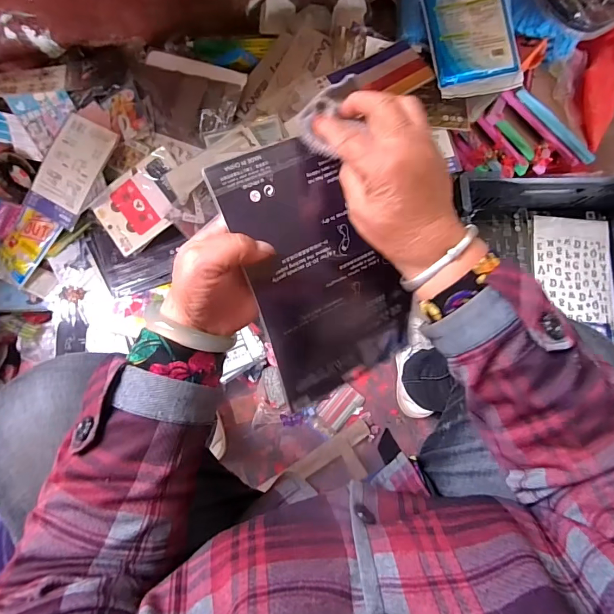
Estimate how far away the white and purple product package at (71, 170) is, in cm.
73.0
